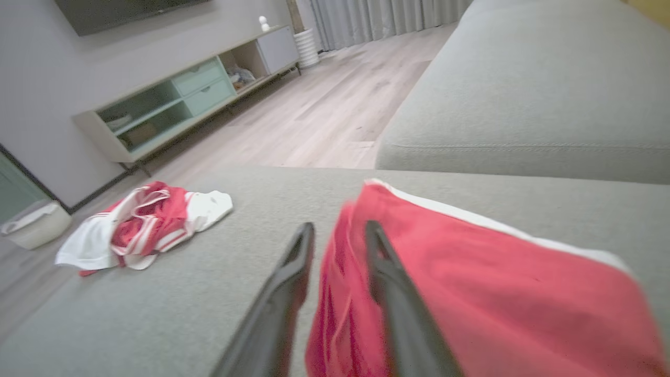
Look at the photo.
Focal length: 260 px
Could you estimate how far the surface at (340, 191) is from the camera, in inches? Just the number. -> 13.2
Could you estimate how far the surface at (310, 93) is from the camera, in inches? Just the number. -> 85.6
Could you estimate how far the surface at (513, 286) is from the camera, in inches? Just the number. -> 6.7
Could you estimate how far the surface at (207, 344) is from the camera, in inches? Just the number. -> 8.4
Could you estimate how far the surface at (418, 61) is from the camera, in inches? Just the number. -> 79.4
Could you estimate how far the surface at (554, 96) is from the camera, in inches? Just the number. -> 15.3
